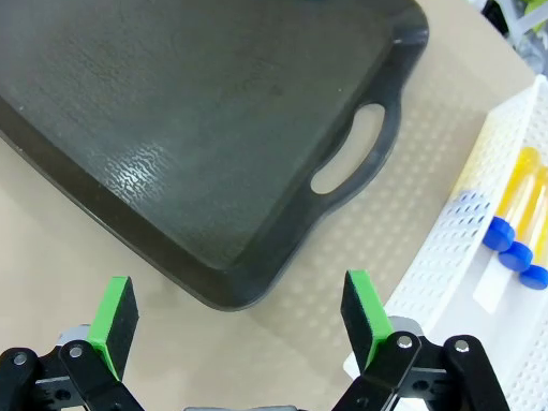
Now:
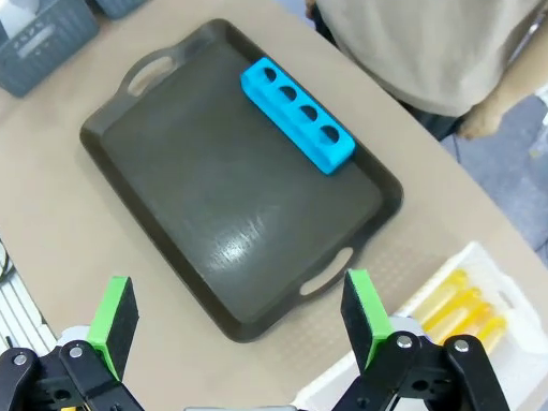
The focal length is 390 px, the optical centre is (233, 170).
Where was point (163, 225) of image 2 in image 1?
[36, 122]
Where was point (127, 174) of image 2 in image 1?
out of view
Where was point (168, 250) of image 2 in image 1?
[54, 163]
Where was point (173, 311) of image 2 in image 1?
[87, 282]
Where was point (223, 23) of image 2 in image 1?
out of view
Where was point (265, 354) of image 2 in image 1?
[276, 317]
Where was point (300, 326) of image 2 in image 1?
[323, 252]
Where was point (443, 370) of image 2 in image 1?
on the gripper
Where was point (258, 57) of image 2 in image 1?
out of view
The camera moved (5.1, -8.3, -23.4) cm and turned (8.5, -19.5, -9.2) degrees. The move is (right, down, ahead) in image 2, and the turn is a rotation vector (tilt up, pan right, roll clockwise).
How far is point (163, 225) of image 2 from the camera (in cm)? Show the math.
Match in image 1: (36, 122)
Lens distortion: too large to triangulate
Depth ~ 51.8 cm
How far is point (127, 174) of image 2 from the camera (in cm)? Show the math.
Match in image 1: out of view, so can't triangulate
Depth ~ 54.7 cm
